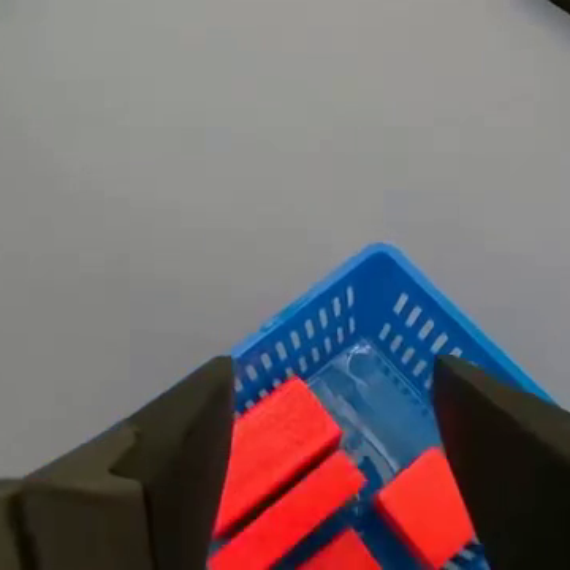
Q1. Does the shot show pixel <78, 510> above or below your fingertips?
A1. below

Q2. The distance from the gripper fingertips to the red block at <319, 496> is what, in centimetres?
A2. 8.7 centimetres

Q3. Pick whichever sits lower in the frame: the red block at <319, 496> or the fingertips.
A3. the red block at <319, 496>

